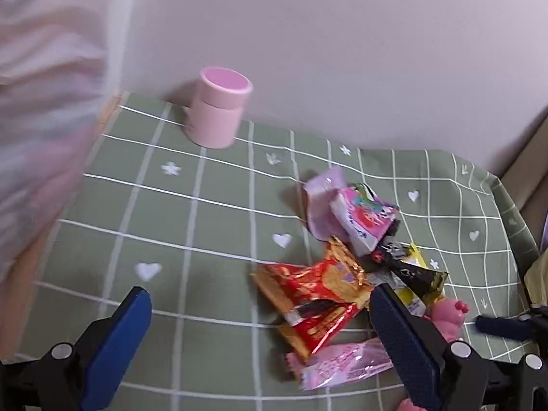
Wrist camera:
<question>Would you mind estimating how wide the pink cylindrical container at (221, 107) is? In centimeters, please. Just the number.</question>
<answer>5.3</answer>
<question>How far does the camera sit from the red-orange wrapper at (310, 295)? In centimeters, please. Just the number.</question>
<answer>19.7</answer>
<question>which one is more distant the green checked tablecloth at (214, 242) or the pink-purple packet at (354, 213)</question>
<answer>pink-purple packet</answer>
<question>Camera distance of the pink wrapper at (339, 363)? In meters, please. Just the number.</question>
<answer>0.183</answer>
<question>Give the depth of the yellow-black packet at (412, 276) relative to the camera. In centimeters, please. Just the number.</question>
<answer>23.8</answer>
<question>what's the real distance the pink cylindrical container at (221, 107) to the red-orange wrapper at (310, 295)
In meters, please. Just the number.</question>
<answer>0.184</answer>
